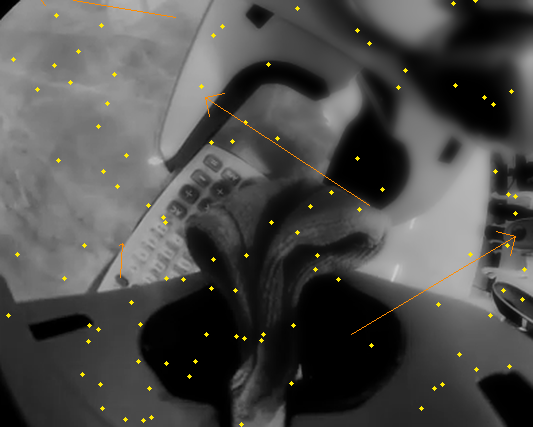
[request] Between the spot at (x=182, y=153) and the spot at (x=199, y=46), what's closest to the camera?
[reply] The spot at (x=199, y=46).
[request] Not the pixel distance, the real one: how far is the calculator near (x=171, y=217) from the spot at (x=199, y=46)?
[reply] 0.088 meters.
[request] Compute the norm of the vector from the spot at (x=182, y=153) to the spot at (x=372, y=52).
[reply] 0.109 meters.
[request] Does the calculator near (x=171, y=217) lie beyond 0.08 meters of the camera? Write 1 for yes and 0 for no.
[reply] 1
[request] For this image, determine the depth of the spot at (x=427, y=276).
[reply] 0.211 meters.
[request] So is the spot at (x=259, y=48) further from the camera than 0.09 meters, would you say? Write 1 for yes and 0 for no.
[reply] 0
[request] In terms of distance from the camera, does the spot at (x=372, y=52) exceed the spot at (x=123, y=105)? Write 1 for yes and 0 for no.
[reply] 0
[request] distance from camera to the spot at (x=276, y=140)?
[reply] 0.145 meters.
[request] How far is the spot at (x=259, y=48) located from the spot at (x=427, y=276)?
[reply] 0.285 meters.
